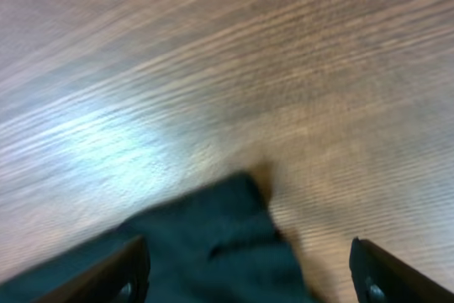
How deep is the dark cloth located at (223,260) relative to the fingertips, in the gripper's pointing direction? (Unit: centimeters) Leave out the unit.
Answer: 3.9
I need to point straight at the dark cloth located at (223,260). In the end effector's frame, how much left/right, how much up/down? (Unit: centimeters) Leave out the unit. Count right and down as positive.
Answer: -1.8, 4.5
